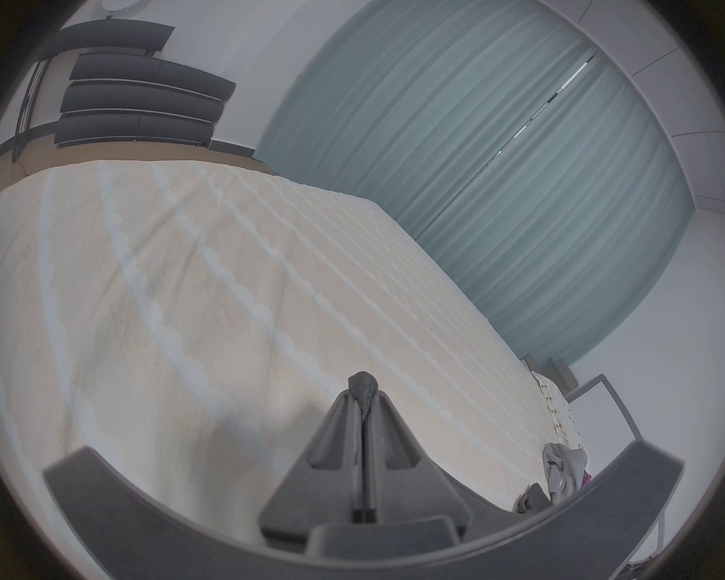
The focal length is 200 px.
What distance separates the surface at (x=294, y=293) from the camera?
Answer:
around 214 mm
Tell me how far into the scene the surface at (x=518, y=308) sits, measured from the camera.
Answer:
around 1187 mm
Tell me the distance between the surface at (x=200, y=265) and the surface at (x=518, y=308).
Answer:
around 1632 mm
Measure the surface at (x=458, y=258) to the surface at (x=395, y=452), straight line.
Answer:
around 1358 mm
